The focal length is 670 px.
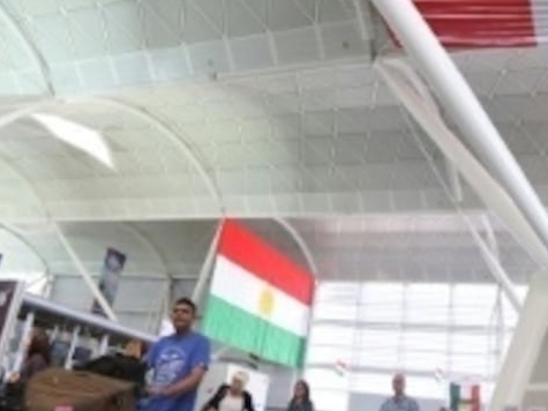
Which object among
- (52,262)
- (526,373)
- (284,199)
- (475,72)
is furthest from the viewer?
(52,262)

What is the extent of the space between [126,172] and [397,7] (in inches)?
857

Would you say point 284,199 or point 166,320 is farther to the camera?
point 166,320

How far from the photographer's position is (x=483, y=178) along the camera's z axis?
31.6ft

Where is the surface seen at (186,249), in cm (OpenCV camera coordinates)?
(-416, 213, 3344)

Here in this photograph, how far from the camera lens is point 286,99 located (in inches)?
797

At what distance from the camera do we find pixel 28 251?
37040 mm

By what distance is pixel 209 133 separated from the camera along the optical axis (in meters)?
23.0

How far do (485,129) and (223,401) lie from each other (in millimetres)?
5359

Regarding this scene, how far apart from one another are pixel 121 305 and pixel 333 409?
12315 millimetres

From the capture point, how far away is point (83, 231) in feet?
111

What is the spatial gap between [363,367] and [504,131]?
1544cm

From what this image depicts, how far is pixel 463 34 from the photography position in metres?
7.49

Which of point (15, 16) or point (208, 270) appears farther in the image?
point (208, 270)

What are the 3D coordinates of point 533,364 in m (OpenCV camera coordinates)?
(3.64, 2.21, 9.10)

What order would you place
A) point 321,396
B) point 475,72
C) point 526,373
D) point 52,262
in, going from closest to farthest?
point 526,373, point 475,72, point 321,396, point 52,262

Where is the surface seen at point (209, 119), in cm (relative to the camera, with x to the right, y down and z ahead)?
(-204, -284, 2211)

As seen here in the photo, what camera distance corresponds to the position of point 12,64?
64.9 ft

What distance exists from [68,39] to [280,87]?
5.86 metres

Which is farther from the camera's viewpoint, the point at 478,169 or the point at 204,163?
the point at 204,163

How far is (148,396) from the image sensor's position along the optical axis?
474cm

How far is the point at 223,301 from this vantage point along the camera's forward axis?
80.9ft

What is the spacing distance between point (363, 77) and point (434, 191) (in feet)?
16.9
